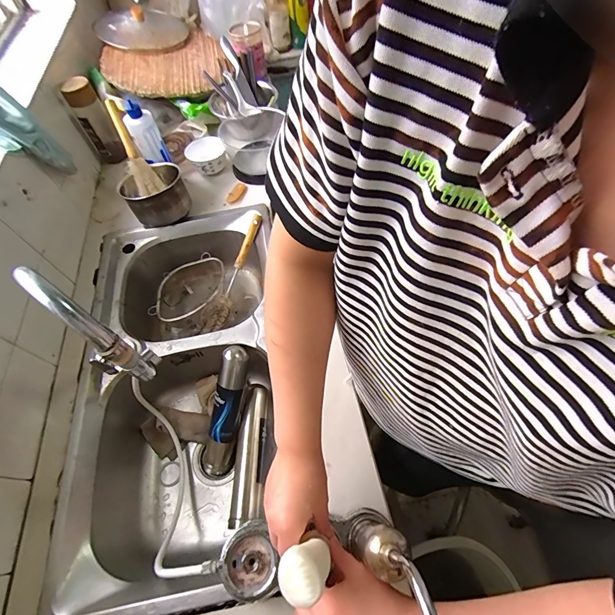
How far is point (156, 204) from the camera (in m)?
0.758
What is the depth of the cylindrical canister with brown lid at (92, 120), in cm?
93.1
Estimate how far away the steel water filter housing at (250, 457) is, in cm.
68.0
